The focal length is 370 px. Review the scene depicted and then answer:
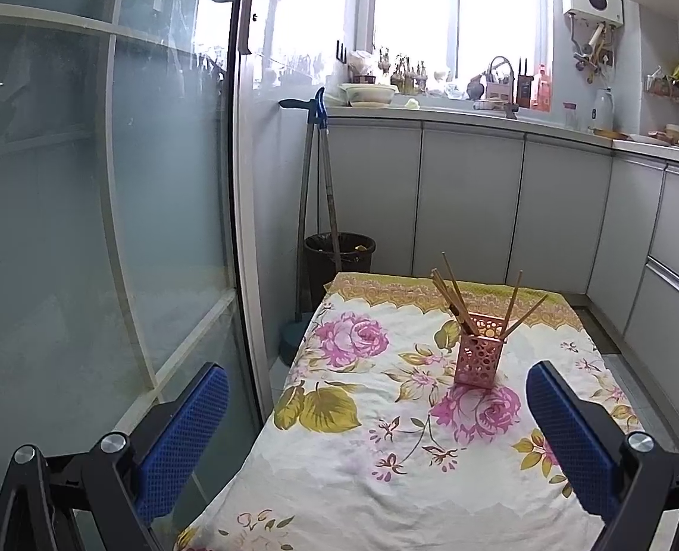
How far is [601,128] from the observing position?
55.89 inches

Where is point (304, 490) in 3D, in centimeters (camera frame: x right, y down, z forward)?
(-4.8, 25.6, 38.5)

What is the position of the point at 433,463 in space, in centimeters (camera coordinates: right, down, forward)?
(11.6, 24.7, 42.3)

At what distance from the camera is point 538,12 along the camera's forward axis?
4.722 ft

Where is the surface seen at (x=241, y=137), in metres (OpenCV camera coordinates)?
(-0.160, -0.217, 0.540)

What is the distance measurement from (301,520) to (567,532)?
30.8 centimetres

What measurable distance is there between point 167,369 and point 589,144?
153.8 cm

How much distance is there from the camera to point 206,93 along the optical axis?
432 millimetres

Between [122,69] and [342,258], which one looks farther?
[342,258]

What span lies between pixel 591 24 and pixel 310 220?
6.018ft

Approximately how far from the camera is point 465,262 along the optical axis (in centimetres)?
145.0

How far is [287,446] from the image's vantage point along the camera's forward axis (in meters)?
0.45

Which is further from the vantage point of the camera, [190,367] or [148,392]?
[190,367]

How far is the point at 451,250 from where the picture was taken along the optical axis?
4.727 ft

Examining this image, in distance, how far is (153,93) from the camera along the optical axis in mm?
318

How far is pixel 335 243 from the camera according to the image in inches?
42.24

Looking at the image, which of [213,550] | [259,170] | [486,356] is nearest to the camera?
[213,550]

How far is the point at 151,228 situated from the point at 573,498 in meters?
0.59

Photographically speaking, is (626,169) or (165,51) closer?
(165,51)

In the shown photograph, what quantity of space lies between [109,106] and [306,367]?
502mm

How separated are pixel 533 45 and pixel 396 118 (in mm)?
1138

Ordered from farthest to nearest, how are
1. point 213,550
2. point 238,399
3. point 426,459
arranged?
point 238,399 → point 426,459 → point 213,550

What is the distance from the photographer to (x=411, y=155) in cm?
132.9
